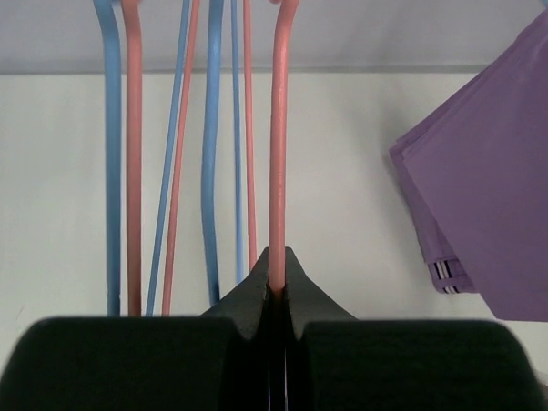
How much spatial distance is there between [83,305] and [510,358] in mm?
490

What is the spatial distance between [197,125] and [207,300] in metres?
0.255

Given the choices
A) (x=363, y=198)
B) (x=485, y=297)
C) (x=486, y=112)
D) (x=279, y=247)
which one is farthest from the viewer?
(x=363, y=198)

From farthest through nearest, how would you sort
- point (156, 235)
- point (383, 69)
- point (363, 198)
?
point (383, 69) > point (363, 198) > point (156, 235)

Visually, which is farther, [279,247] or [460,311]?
[460,311]

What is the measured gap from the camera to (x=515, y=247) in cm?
36.0

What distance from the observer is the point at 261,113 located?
21.66 inches

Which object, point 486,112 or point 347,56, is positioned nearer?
point 486,112

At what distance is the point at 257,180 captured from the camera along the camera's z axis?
0.516m

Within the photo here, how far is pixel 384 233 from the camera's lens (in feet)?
1.706

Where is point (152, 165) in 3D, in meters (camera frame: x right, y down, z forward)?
(-0.171, -0.057, 0.500)

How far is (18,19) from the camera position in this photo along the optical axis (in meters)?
0.440

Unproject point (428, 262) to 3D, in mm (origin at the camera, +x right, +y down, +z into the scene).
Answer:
(225, 82, 508)

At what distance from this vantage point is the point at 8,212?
455 mm

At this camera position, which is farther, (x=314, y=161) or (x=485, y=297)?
(x=314, y=161)

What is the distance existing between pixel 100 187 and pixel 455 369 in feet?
1.698

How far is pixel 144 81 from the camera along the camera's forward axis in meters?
0.538

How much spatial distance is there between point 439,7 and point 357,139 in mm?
221

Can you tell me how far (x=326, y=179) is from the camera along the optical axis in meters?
0.532

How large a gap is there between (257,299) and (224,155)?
0.448 metres

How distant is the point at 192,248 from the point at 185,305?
0.073 metres

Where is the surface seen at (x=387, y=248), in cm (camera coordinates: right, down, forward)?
(16.7, 6.3, 51.4)

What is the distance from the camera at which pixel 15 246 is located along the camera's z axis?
17.48 inches
